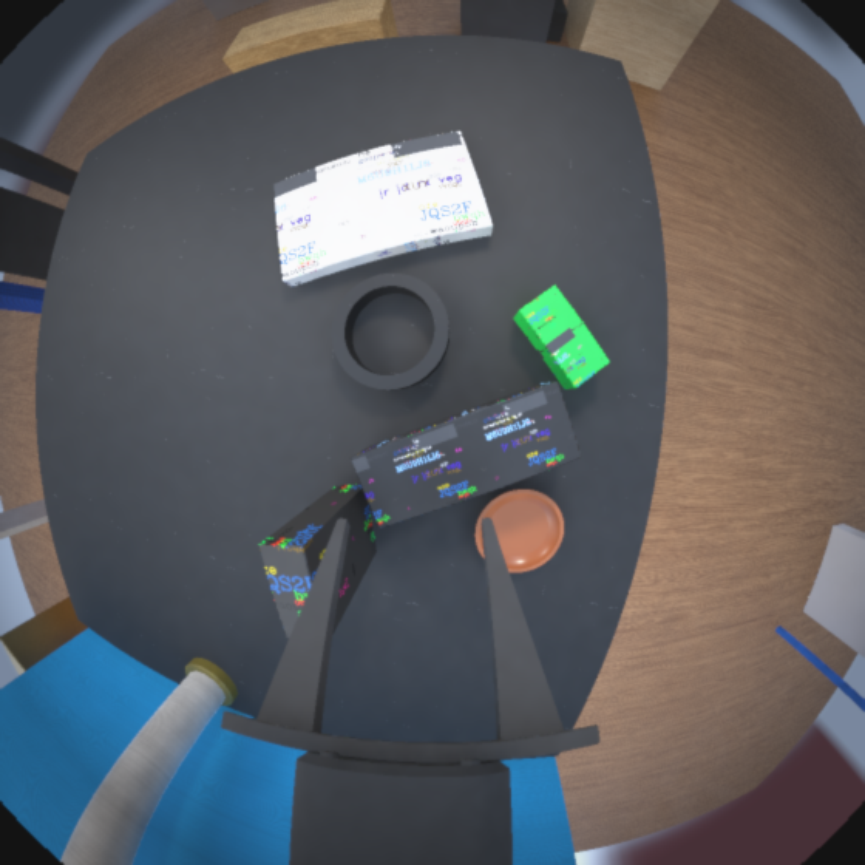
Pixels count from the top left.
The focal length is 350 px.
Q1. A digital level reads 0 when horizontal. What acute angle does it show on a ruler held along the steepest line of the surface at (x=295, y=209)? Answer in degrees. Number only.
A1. 0

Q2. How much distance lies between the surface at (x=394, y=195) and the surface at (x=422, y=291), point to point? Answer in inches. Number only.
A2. 4.0

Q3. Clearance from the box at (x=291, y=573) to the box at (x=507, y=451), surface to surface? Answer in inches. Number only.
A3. 0.6

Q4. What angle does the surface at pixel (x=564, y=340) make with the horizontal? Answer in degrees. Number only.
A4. 0

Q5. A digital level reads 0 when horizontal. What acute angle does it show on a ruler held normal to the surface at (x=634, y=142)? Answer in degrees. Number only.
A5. 90

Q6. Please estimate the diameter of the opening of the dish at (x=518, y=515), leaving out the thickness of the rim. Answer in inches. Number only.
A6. 2.9

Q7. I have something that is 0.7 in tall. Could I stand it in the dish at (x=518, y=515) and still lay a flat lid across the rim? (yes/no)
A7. No

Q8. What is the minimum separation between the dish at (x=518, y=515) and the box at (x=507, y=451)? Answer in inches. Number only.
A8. 0.8

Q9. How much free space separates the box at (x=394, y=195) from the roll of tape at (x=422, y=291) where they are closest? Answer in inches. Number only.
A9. 1.0

